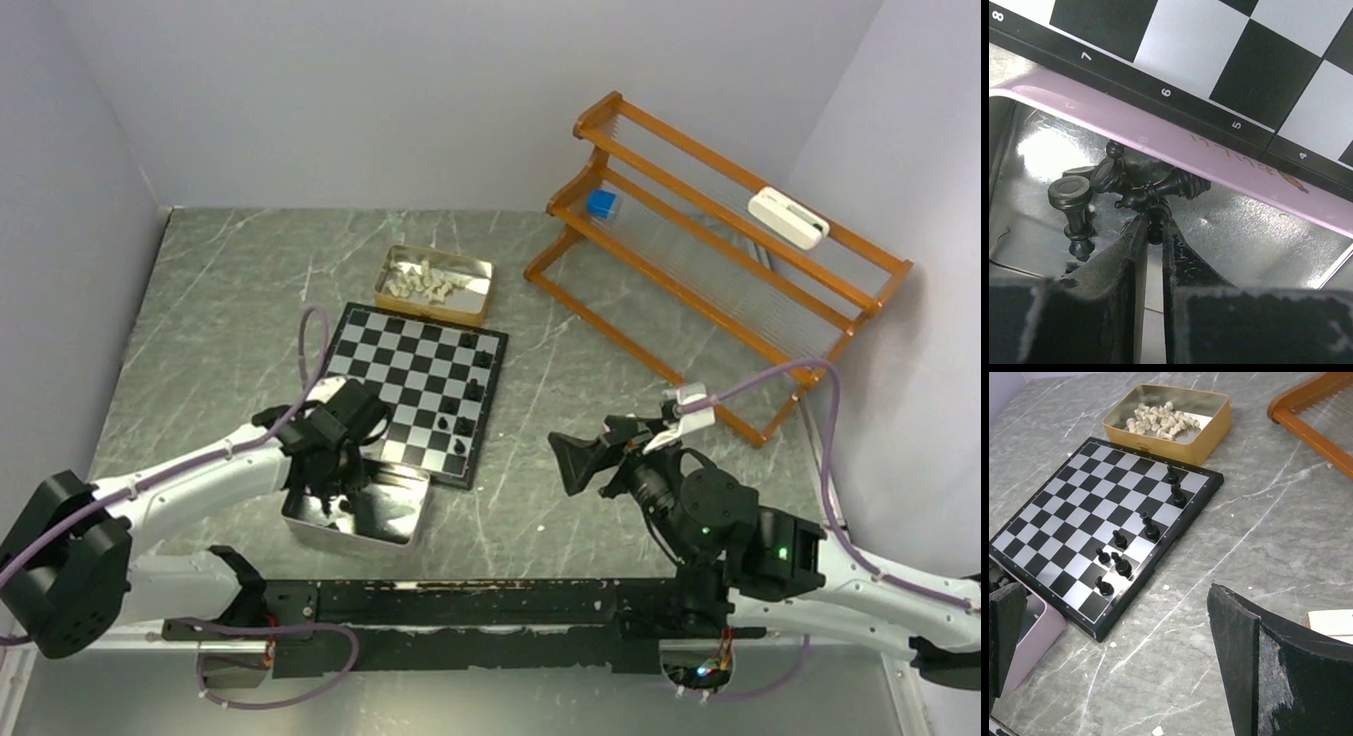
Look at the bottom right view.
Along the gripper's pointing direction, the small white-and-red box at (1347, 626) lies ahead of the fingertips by five centimetres.
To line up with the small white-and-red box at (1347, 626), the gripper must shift right.
